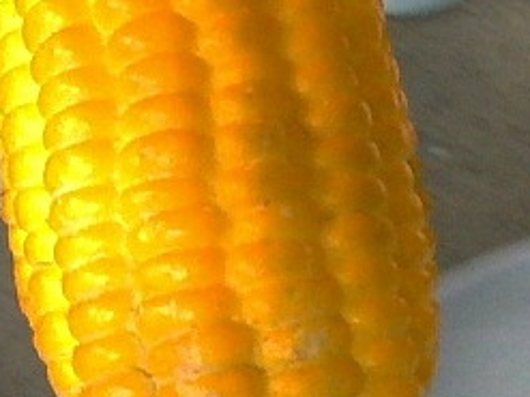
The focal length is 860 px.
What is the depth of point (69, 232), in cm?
7.8
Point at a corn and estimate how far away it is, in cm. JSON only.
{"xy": [213, 200], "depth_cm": 7.4}
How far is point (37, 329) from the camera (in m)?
0.083
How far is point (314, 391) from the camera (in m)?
0.073
